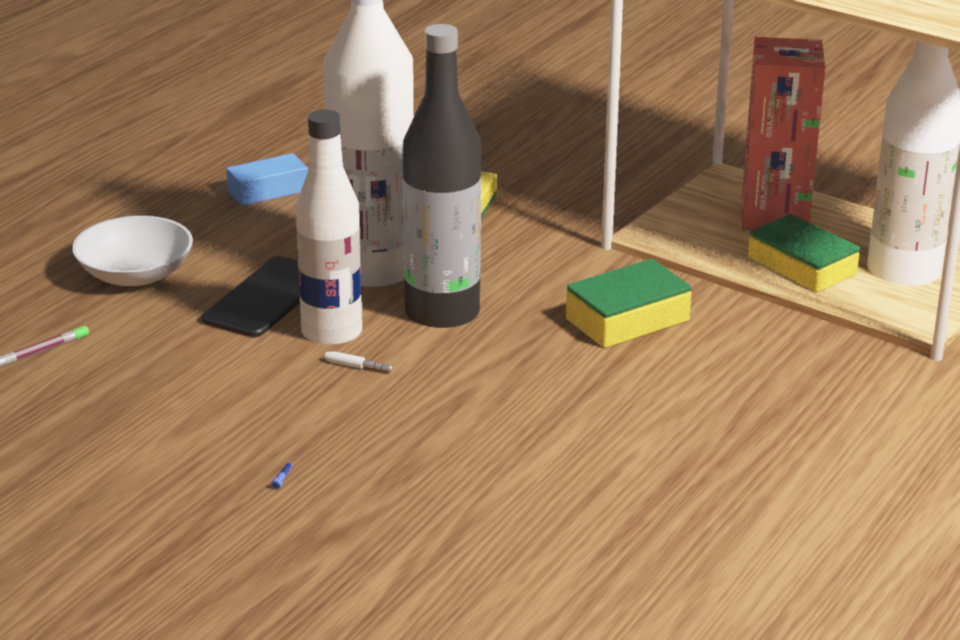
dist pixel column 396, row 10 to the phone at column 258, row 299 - 2.6 feet.
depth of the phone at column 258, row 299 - 6.7 feet.
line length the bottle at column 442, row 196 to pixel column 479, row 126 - 1.6 feet.
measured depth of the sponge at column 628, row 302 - 6.5 feet.
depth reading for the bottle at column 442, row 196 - 6.3 feet.
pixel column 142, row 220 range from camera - 7.0 feet.
